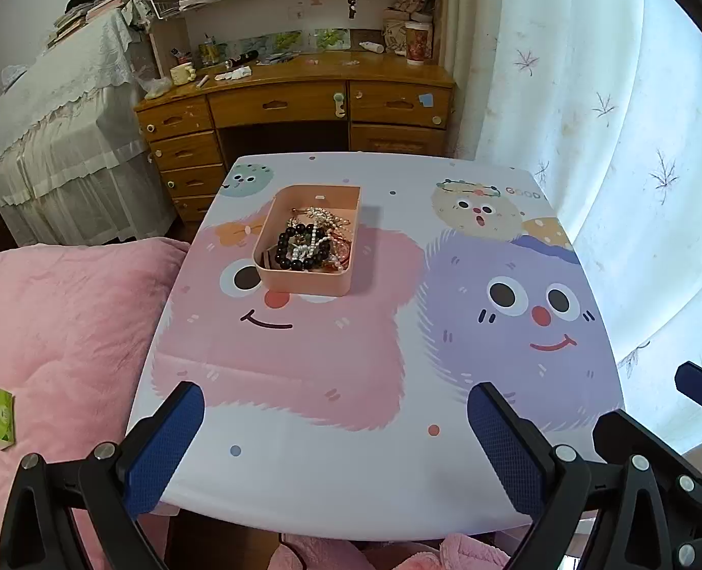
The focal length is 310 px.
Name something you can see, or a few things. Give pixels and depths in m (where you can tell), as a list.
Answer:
- cartoon-print table (385, 384): 0.337 m
- white curtain (640, 155)
- pink rectangular tray (306, 276): 0.380 m
- wooden desk (293, 103): 0.922 m
- pink quilted bed (38, 338)

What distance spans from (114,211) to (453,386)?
1.59 meters

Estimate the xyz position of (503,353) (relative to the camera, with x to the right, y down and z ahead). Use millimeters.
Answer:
(193, 85, 356)

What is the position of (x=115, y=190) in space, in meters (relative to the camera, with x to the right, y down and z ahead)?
(-1.044, -0.438, 1.065)

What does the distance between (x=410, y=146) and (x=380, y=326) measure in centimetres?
86.9

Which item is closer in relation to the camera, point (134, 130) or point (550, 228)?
point (550, 228)

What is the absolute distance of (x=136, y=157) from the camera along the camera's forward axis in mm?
1055

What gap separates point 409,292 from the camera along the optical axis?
41.2 centimetres

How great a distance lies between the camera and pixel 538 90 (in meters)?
0.50

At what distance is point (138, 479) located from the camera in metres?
0.06

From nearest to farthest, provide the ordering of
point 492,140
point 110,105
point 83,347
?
1. point 83,347
2. point 492,140
3. point 110,105

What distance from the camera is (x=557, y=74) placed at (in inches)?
16.50

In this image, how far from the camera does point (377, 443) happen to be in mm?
297

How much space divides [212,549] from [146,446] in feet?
3.42

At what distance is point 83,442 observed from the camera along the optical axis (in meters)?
0.38

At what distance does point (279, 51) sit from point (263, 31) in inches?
5.34

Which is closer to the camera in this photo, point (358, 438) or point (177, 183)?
point (358, 438)

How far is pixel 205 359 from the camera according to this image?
354 millimetres
